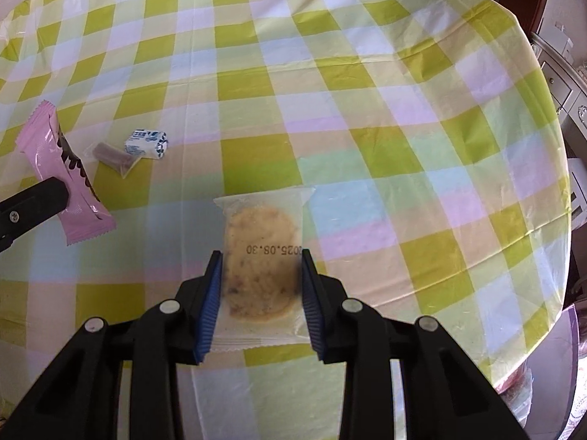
1. If I'm looking through this camera, how far away is the cookie (cm)? Just the number.
11
2. open gripper how much for the cookie (cm)? Just the number.
3
3. Please report the distance between the lens and the white candy. Answer in cm. Just the number.
19
4. The white candy at column 145, row 142 and the cookie at column 262, row 266: distance (cm)? Just the number.
14
